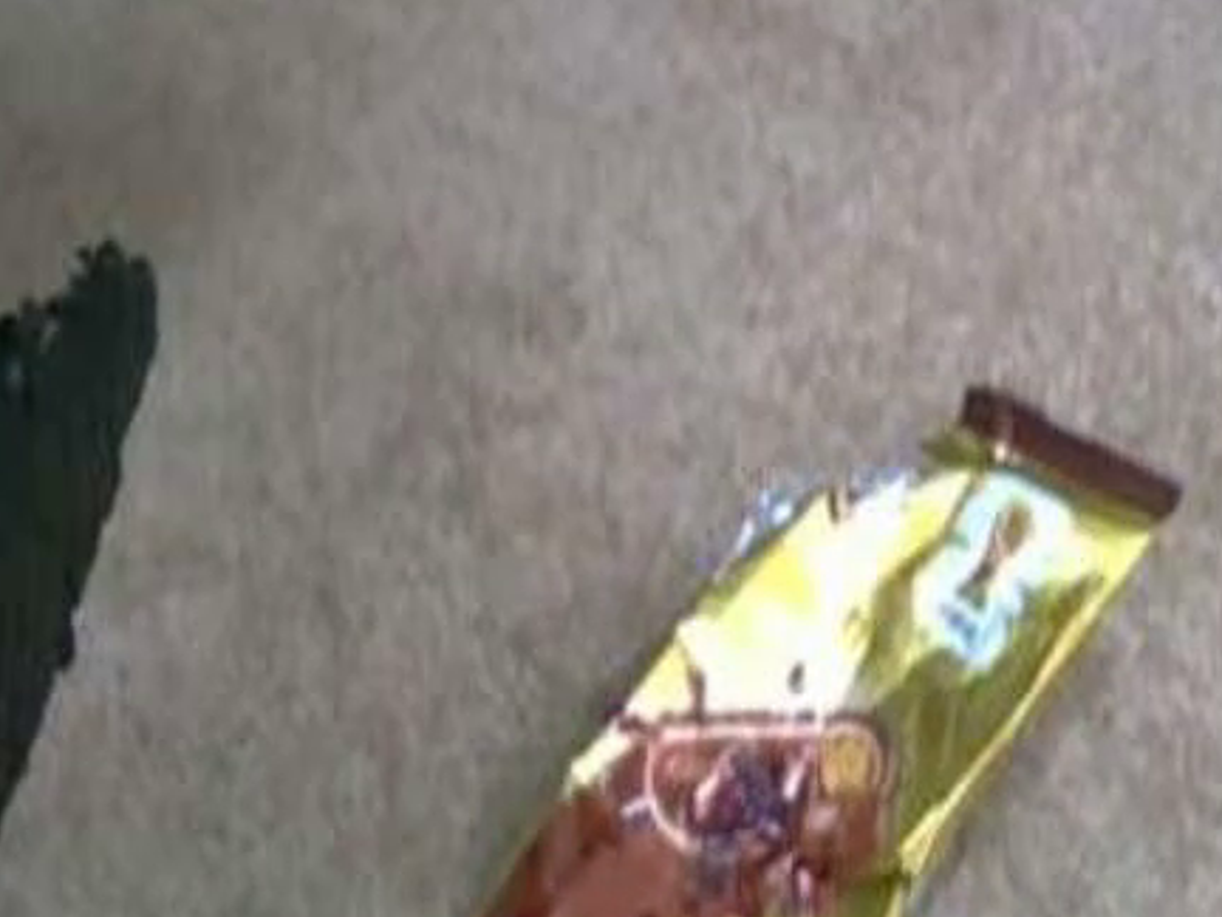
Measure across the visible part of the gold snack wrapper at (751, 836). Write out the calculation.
Physical size ≈ 6.2 cm
Edge pixels: (582, 750), (907, 916)
Size in pixels = √((907 − 582)² + (916 − 750)²) = 365 px
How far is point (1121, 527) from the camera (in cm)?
26.6
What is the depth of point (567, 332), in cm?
34.5
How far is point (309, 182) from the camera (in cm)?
36.6
